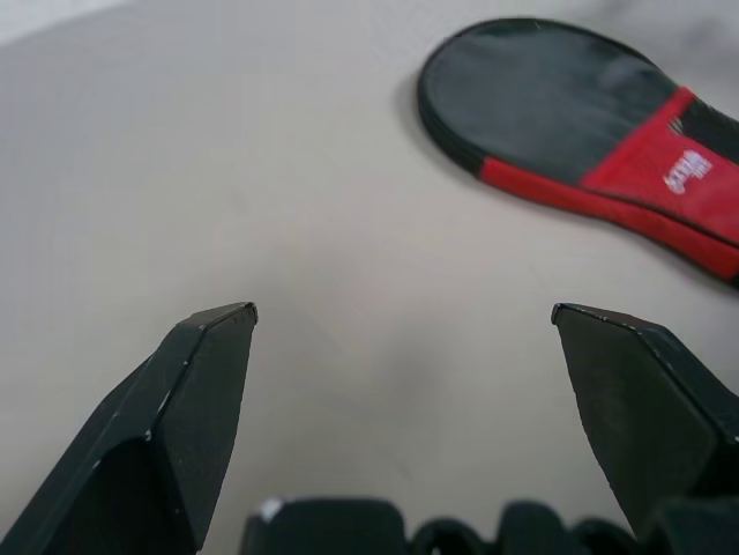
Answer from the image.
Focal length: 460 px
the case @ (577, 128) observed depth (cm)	30
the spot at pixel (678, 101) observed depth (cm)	31
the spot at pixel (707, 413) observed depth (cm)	6
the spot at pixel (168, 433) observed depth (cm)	6
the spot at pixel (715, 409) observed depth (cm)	6
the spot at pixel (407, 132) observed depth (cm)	30
